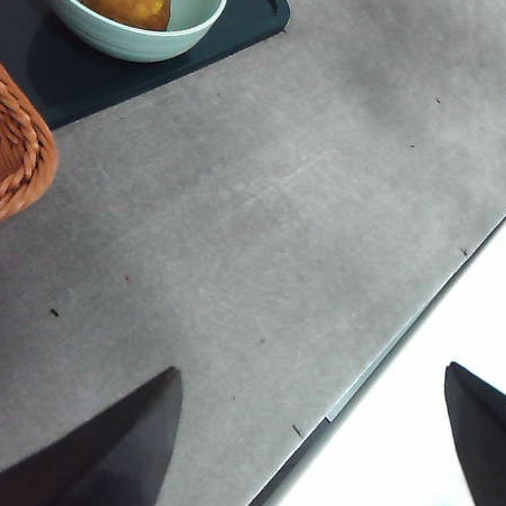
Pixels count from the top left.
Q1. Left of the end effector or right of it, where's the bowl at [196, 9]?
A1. Left.

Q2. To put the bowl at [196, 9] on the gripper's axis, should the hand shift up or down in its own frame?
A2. Up.

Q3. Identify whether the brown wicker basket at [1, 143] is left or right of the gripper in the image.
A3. Left.

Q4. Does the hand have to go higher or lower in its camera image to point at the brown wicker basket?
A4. Up.

